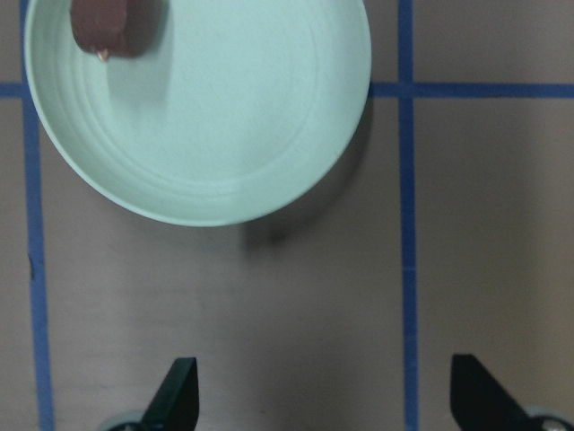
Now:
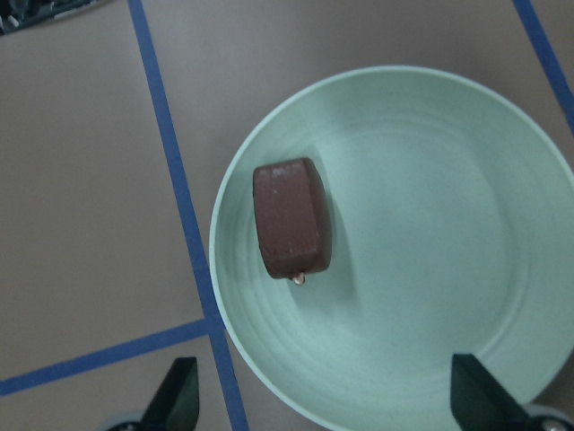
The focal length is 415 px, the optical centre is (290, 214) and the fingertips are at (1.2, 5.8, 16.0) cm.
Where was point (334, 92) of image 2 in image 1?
out of view
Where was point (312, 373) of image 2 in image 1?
[106, 153]
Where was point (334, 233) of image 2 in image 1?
[160, 34]
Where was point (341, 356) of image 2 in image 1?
[138, 149]
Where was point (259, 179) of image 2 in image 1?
out of view
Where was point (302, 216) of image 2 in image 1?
out of view
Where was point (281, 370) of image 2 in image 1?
[75, 140]
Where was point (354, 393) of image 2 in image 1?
[138, 179]
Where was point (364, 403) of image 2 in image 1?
[144, 188]
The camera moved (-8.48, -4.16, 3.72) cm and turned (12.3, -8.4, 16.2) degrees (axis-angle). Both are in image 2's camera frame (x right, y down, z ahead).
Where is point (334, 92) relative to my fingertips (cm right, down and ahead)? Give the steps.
In image 1: out of view, so can't triangulate
Depth by eye: about 24.2 cm
Right of the camera = (x - centre x) * depth / focal length = (334 - 290) * 24.2 / 415 = 2.6 cm
Down from the camera = (y - centre y) * depth / focal length = (92 - 214) * 24.2 / 415 = -7.1 cm
From the fingertips = (right, down, depth) - fingertips = (2.6, -7.1, 24.2) - (1.2, 5.8, 16.0) = (1.4, -12.9, 8.2) cm
Would the fingertips close on that exact spot? no
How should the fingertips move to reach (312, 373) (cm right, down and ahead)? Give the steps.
In image 1: (106, 153)
Lens distortion: small
Without the rotation = (106, 153) rotated by (-12.3, 8.4, -16.2) degrees = (177, 285)
Parallax in x = 177 - 312 = -135 px
Pixels from centre = 177 - 290 = -113 px
Depth = (focal length * move right - pixels from centre * move ahead) / parallax = (415 * (-8.48) - (-113) * 3.72) / (-135) = (-3519.2 - (-420.36)) / (-135) = -3098.84 / (-135) = 23.0 cm
Right of the camera = (x - centre x) * depth / focal length = (312 - 290) * 23.0 / 415 = 1.2 cm
Down from the camera = (y - centre y) * depth / focal length = (373 - 214) * 23.0 / 415 = 8.8 cm
From the fingertips = (right, down, depth) - fingertips = (1.2, 8.8, 23.0) - (1.2, 5.8, 16.0) = (0.0, 3.0, 7.0) cm
Would the fingertips close on that exact spot? no
